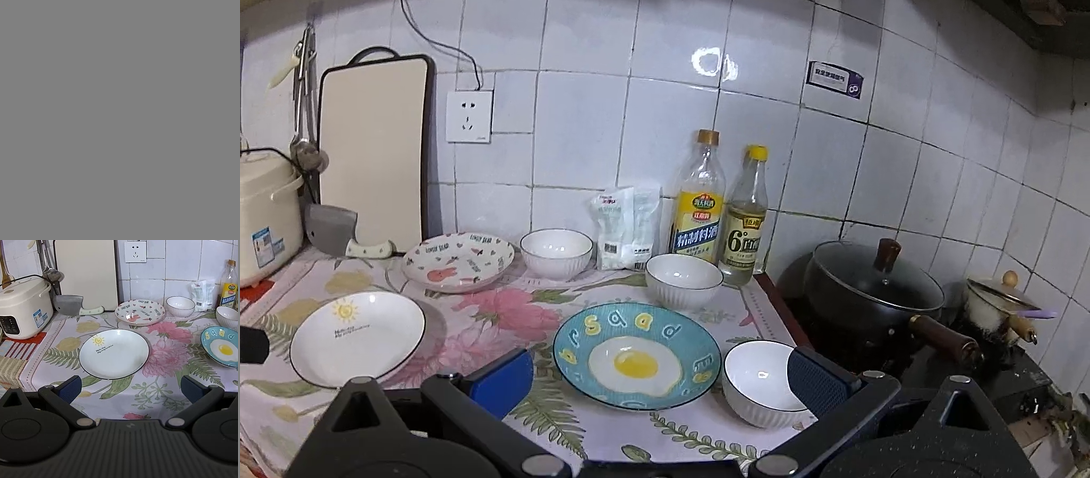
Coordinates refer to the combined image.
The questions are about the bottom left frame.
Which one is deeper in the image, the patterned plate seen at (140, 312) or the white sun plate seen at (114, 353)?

The patterned plate.

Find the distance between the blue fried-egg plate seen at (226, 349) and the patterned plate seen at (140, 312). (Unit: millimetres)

378 millimetres.

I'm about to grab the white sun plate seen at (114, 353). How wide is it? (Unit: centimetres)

20.2 centimetres.

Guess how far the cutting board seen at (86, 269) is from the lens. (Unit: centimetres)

58.4 centimetres.

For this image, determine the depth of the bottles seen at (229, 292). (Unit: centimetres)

55.0 centimetres.

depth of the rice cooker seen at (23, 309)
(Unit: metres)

0.472 metres.

